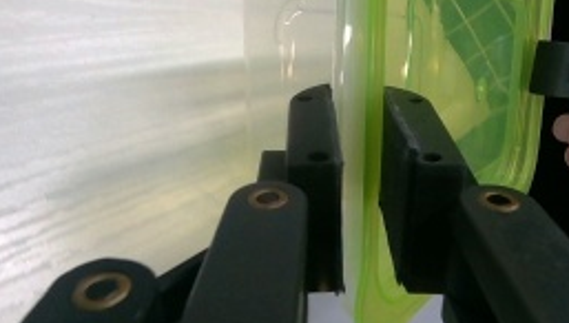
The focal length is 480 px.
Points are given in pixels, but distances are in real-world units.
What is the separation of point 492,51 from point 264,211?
0.18 metres

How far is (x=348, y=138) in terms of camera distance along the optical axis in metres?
0.11

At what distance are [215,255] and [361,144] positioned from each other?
0.05 metres

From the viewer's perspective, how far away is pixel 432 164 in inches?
3.08

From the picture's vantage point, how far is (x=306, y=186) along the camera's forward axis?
0.273ft

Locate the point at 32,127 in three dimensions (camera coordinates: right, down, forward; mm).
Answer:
(-150, -21, 298)

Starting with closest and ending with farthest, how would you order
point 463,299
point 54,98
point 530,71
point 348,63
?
point 463,299 < point 348,63 < point 530,71 < point 54,98

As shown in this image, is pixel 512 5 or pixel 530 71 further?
pixel 530 71

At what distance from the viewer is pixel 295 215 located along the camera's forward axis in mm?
72

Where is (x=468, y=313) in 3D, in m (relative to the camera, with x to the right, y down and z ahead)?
(0.029, 0.024, 0.074)

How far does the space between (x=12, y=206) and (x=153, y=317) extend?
26.4cm

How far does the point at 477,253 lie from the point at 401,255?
2.3 centimetres

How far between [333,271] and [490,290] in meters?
0.03

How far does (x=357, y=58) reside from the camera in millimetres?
106

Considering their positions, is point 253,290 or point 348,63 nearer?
point 253,290

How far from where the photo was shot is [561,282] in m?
0.06

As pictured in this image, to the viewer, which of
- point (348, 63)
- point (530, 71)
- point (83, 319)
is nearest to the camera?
point (83, 319)

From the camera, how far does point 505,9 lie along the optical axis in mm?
205

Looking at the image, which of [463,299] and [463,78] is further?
[463,78]

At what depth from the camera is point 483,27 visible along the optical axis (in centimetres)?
20.1

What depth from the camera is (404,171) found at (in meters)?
0.08

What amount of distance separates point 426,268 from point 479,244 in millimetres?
23

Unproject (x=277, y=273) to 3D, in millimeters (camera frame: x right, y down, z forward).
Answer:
(-1, 14, 60)
